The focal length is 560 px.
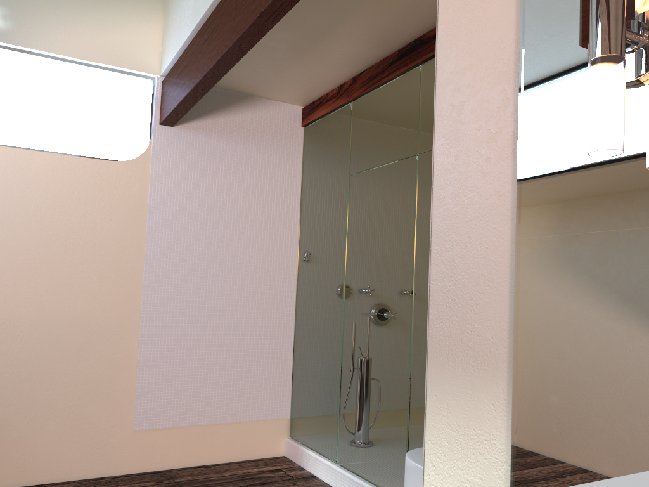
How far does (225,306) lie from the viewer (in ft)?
12.4

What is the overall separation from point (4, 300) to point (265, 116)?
2.04 meters

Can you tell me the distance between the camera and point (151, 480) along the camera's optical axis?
11.2 feet

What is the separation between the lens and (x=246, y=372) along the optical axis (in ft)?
12.6

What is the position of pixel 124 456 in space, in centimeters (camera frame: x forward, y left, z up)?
(348, 124, -118)

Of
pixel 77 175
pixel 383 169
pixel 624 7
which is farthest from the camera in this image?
pixel 77 175

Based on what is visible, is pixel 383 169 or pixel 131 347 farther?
pixel 131 347

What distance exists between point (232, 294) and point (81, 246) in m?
0.99

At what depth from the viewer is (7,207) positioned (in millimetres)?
3187

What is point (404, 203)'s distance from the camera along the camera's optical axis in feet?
9.72

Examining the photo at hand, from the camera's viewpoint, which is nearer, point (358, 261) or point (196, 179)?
point (358, 261)

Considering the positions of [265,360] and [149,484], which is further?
[265,360]

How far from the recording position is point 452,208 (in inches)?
42.2

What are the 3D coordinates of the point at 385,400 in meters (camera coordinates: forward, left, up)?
(3.01, -0.32, -0.72)

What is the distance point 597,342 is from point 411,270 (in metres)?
2.10

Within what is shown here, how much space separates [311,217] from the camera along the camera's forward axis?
3900mm

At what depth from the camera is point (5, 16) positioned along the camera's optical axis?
128 inches

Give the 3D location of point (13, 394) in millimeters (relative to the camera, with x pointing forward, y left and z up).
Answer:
(3182, 1762, -726)

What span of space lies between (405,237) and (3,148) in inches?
91.4

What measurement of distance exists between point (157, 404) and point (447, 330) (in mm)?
2913

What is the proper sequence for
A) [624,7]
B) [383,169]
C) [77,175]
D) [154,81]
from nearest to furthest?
[624,7] < [383,169] < [77,175] < [154,81]

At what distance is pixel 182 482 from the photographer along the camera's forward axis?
3378 millimetres

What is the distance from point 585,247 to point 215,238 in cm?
316
